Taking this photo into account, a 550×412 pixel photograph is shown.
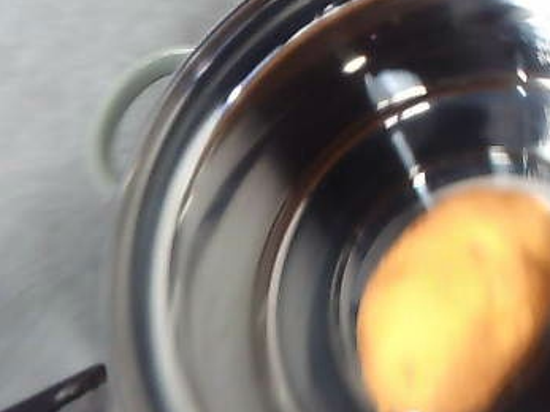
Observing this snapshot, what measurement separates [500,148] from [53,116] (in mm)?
288

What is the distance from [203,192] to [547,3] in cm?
13.6

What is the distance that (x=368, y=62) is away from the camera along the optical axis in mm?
277

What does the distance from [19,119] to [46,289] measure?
118mm

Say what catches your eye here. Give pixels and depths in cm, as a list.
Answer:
- potato (460, 305): 22.7 cm

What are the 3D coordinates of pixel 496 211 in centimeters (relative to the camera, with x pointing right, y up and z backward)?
(7.5, -0.2, -23.5)

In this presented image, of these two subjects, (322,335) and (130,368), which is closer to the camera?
(130,368)

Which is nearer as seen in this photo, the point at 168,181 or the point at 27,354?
the point at 168,181

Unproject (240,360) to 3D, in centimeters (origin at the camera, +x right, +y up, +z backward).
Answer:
(-1.3, -5.7, -26.4)

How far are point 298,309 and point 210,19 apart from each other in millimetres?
224

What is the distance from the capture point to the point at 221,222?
267 mm

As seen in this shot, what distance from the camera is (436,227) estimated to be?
0.242 m

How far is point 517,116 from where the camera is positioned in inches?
11.14

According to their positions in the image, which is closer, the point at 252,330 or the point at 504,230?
the point at 504,230

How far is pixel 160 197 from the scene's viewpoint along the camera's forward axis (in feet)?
0.838

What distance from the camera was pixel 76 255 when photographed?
16.59 inches

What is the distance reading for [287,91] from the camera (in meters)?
0.271

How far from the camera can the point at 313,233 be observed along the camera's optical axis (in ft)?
0.980
